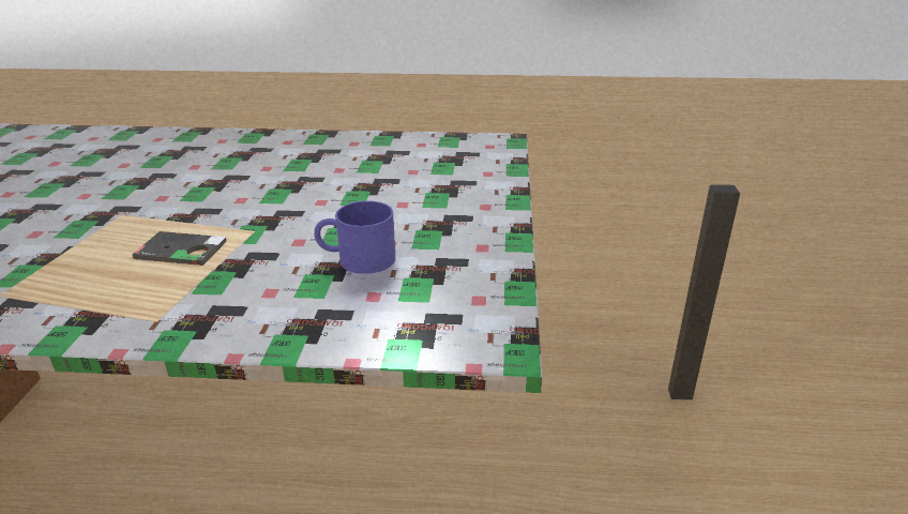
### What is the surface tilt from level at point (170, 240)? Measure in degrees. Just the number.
0

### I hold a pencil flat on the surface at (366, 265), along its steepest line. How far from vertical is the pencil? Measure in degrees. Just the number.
0

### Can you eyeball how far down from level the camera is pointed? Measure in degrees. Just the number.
30

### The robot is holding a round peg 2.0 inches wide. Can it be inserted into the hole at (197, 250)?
no

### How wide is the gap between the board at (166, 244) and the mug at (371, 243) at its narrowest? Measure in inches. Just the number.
6.8

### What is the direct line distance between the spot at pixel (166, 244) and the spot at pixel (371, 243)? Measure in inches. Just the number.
14.0

